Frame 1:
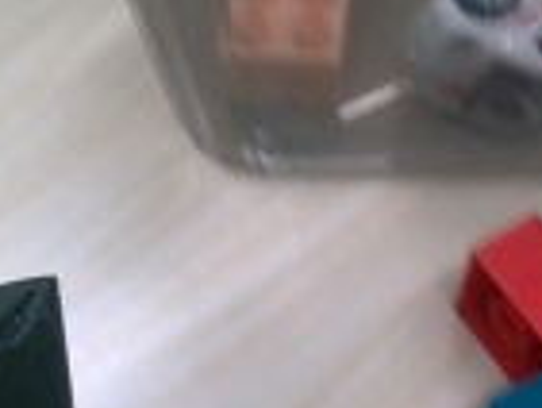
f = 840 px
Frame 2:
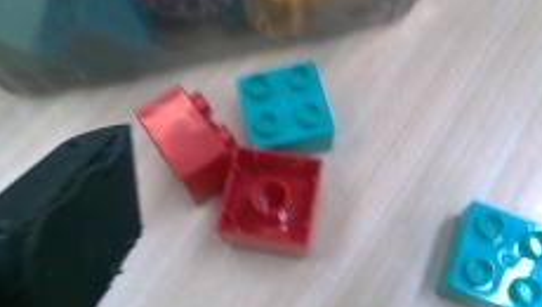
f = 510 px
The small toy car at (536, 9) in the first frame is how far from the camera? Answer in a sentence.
From where the picture was taken, the small toy car at (536, 9) in the first frame is about 163 mm away.
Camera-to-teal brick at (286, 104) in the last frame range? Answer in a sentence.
The teal brick at (286, 104) in the last frame appears at a camera distance of 194 mm.
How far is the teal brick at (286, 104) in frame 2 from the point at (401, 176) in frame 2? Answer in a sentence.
In the real scene, the teal brick at (286, 104) in frame 2 and the point at (401, 176) in frame 2 are separated by 54 mm, point to point.
